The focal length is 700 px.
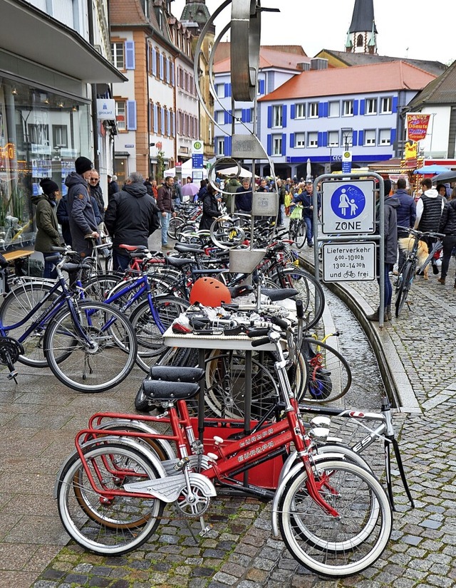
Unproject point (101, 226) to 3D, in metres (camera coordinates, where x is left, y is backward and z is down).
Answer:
(2.44, -13.52, -1.32)

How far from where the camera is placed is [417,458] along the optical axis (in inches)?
193

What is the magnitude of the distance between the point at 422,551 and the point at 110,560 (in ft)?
5.32

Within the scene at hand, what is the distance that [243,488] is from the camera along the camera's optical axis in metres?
3.94

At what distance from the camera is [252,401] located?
190 inches

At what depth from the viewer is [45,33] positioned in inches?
394

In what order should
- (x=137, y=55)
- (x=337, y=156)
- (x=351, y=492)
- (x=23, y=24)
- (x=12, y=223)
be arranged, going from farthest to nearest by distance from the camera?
(x=337, y=156) → (x=137, y=55) → (x=12, y=223) → (x=23, y=24) → (x=351, y=492)

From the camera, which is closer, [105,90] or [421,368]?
[421,368]

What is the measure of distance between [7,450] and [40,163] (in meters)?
9.74

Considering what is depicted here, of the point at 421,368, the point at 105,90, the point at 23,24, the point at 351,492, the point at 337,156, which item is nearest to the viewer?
the point at 351,492

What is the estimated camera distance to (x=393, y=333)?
888 cm

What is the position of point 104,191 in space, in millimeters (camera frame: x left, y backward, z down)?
(3928, -22219, -3248)

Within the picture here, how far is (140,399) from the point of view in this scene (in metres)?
5.42

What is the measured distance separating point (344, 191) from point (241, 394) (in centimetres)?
407

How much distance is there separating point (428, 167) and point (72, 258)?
86.3 ft

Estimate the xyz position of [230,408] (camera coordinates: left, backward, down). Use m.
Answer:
(-0.02, -4.89, 0.80)

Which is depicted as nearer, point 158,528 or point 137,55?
point 158,528

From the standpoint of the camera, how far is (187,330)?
4312 mm

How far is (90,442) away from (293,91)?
7427 cm

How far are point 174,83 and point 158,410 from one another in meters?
47.8

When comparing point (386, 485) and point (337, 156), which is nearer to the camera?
point (386, 485)

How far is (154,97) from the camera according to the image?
43531 mm

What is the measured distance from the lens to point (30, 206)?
41.9 ft
